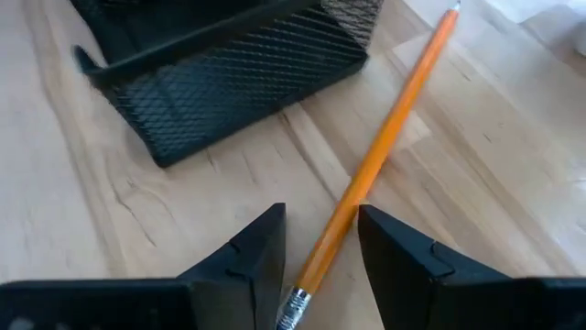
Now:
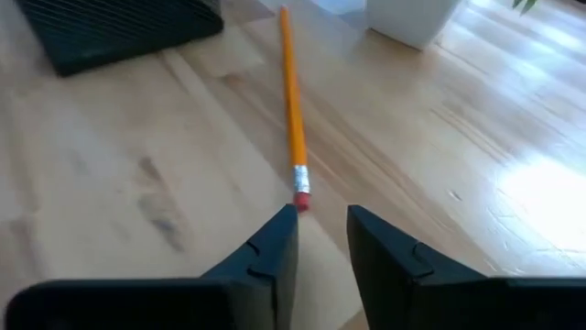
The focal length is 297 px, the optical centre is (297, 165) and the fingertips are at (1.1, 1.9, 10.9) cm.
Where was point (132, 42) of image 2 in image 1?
[247, 112]
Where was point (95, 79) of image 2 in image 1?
[202, 166]
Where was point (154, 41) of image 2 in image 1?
[274, 104]
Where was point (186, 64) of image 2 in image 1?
[313, 126]
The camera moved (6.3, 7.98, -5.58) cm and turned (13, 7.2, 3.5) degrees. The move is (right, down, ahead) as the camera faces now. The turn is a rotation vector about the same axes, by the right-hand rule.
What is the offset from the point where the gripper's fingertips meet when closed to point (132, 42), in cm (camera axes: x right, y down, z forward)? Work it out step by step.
Same point in image 1: (247, 112)
Lens distortion: small
Without the rotation = (247, 112) rotated by (-13, -7.2, -3.5) degrees = (207, 184)
Parallax in y = 184 - 42 = 142 px
Pixels from centre = 184 - 165 = 19 px
Depth = (focal length * move down - pixels from centre * move ahead) / parallax = (297 * 7.98 - 19 * (-5.58)) / 142 = (2370.06 - (-106.02)) / 142 = 2476.08 / 142 = 17.4 cm
Right of the camera ~ -9.8 cm
Down from the camera ~ -7.4 cm
From the fingertips = (right, down, depth) - fingertips = (-9.8, -7.4, 17.4) - (1.1, 1.9, 10.9) = (-10.9, -9.3, 6.5) cm
If I closed now, would that point be between the fingertips? no
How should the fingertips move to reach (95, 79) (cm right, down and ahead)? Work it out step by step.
Same point in image 1: (202, 166)
Lens distortion: small
Without the rotation = (202, 166) rotated by (-13, -7.2, -3.5) degrees = (158, 244)
Parallax in y = 244 - 79 = 165 px
Pixels from centre = 244 - 165 = 79 px
Depth = (focal length * move down - pixels from centre * move ahead) / parallax = (297 * 7.98 - 79 * (-5.58)) / 165 = (2370.06 - (-440.82)) / 165 = 2810.88 / 165 = 17.0 cm
Right of the camera ~ -11.8 cm
Down from the camera ~ -5.0 cm
From the fingertips = (right, down, depth) - fingertips = (-11.8, -5.0, 17.0) - (1.1, 1.9, 10.9) = (-12.9, -6.9, 6.1) cm
If I closed now, would that point be between the fingertips? no
